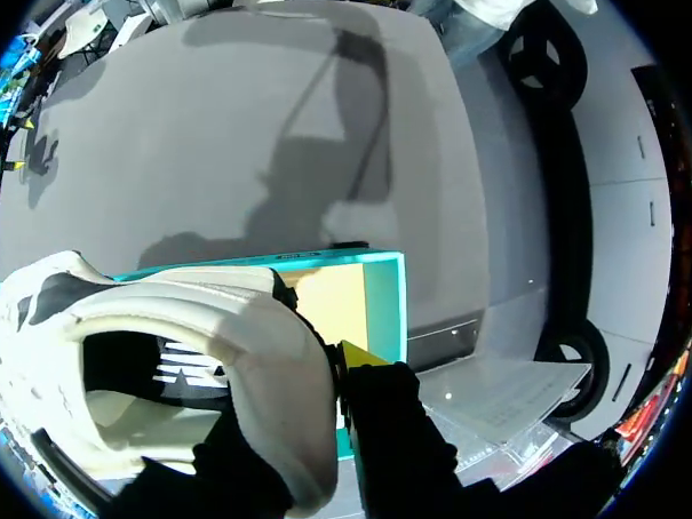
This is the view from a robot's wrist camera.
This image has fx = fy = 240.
closest between point x=335, y=208 and point x=475, y=287 ... Point x=335, y=208
point x=227, y=237 camera depth ... 0.344 meters
point x=280, y=245 depth from viewpoint ... 0.364 meters
lens-to-point x=500, y=88 distance ... 1.345 meters
point x=523, y=328 z distance from camera ... 1.526 meters
Euclidean point x=511, y=334–point x=475, y=287 ... 1.536 meters
3D distance between point x=500, y=88 and point x=523, y=328 ... 2.003 meters
